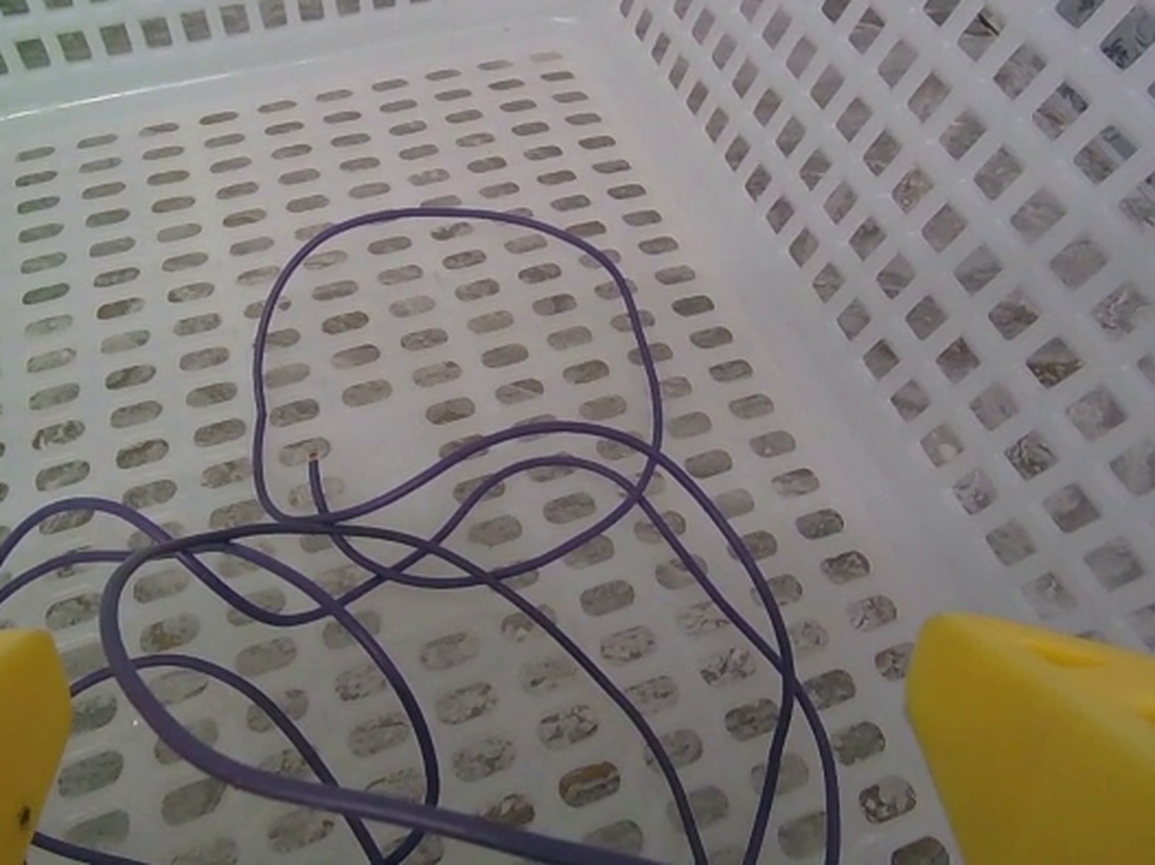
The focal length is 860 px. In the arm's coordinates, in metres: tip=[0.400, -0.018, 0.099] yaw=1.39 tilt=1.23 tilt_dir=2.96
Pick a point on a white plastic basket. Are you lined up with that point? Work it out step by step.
White plastic basket: pixel (915, 252)
Spot straight below the gripper: (494, 858)
Offset right in the image ≈ 0.086 m
Offset up in the image ≈ 0.090 m
Image right, in the arm's axes = (cos(yaw), sin(yaw)) = (cos(1.39), sin(1.39)) = (0.180, 0.984)
Image up, in the arm's axes = (-sin(yaw), cos(yaw)) = (-0.984, 0.180)
Move = offset right × image right + offset up × image up = 0.086 × (0.180, 0.984) + 0.090 × (-0.984, 0.180) = (-0.073, 0.101) m
New position = tip + move = (0.400, -0.018) + (-0.073, 0.101) = (0.327, 0.083) m
Distance to move = √((-0.073)² + 0.101²) = 0.125 m
Lined up (within 0.02 m)? 0.125 ≥ 0.02, so no
